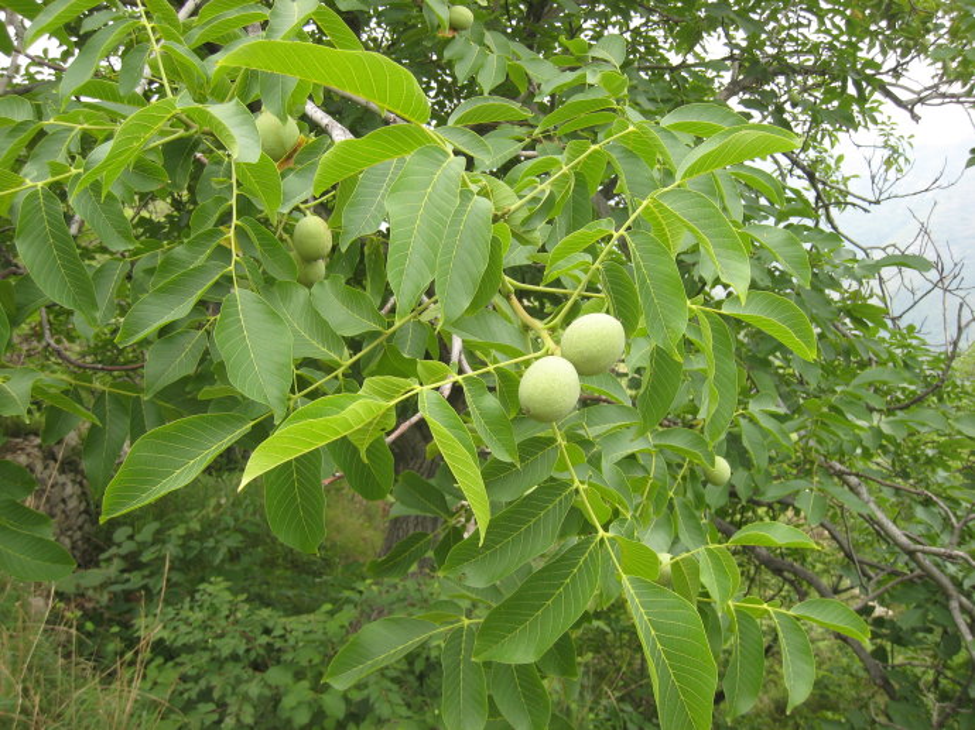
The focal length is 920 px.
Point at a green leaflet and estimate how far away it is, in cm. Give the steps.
Location: (338, 72)
Endpoints: (235, 48), (426, 96)
Size in pixels = sqrt((426 - 235)^2 + (96 - 48)^2) = 197 px
Real size: about 11.5 cm
Distance = focal length * real size / size in pixels = 920 * 11.5 / 197 = 53.7 cm
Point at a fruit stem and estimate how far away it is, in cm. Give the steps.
Location: (533, 324)
Endpoints: (507, 295), (557, 353)
Size in pixels = sqrt((557 - 507)^2 + (353 - 295)^2) = 77 px
Real size: about 6.2 cm
Distance = focal length * real size / size in pixels = 920 * 6.2 / 77 = 74.1 cm
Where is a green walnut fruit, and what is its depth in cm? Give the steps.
Location: (594, 343)
Endpoints: (570, 362), (619, 324)
Size in pixels = sqrt((619 - 570)^2 + (362 - 324)^2) = 62 px
Real size: about 4.6 cm
Distance = focal length * real size / size in pixels = 920 * 4.6 / 62 = 68.3 cm
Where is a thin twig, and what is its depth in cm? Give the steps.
Location: (74, 360)
Endpoints: (41, 328), (139, 369)
Size in pixels = sqrt((139 - 41)^2 + (369 - 328)^2) = 106 px
Real size: about 12.3 cm
Distance = focal length * real size / size in pixels = 920 * 12.3 / 106 = 106.8 cm
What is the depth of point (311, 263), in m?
0.88
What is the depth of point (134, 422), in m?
0.93
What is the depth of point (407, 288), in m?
0.59
